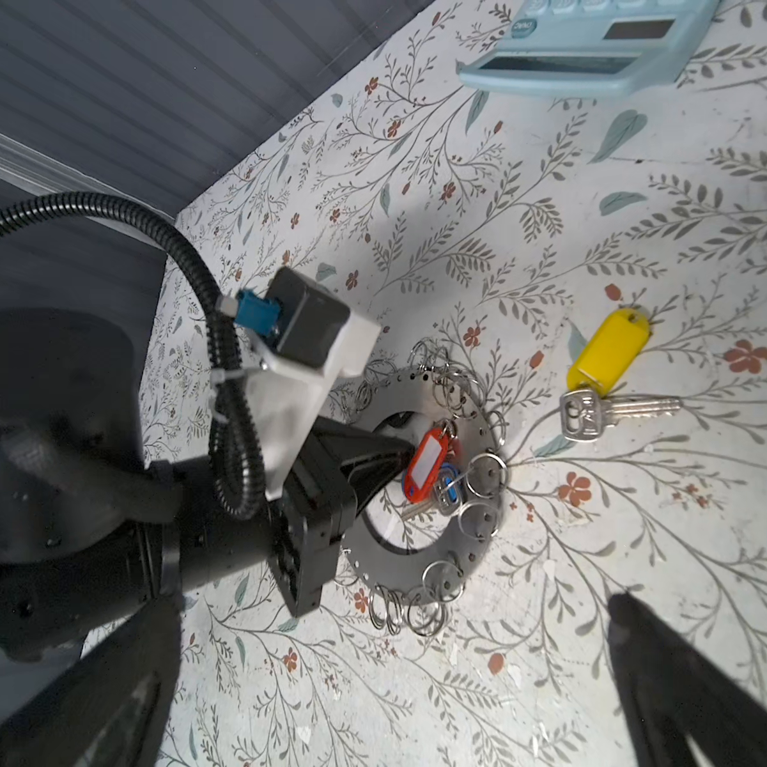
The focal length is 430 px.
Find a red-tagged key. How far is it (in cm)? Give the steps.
Pixel: (427, 459)
Opposite edges: (409, 501), (441, 426)
Size in pixels = √((441 - 409)² + (501 - 426)²) = 82 px
Actual size ≈ 4.9 cm
Distance = focal length × actual size / size in pixels = 430 × 4.9 / 82 = 25.7 cm
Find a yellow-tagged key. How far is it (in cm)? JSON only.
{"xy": [619, 339], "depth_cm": 21.2}
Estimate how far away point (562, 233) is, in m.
0.25
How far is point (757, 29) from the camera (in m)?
0.20
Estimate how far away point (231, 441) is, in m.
0.18
